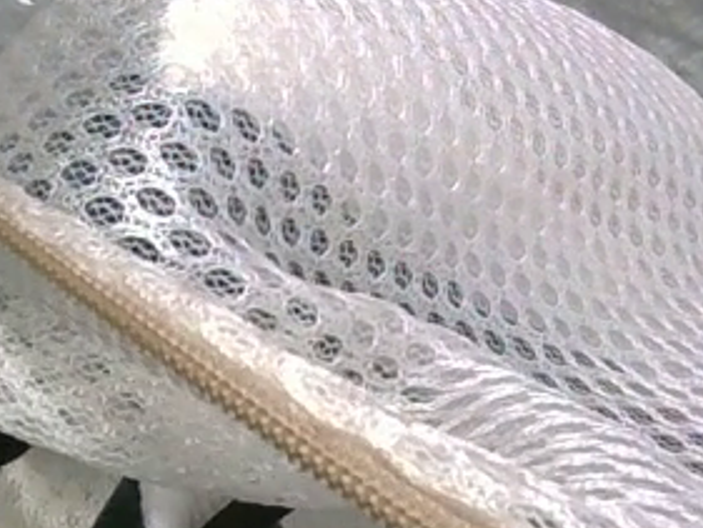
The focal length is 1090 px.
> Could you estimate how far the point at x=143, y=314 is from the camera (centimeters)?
10.4 centimeters.
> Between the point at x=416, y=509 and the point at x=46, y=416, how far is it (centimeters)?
4.4 centimeters.
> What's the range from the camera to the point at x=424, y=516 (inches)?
3.8 inches.
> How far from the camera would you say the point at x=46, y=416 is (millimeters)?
116 millimeters.
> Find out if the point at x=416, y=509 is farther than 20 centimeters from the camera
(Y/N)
N.
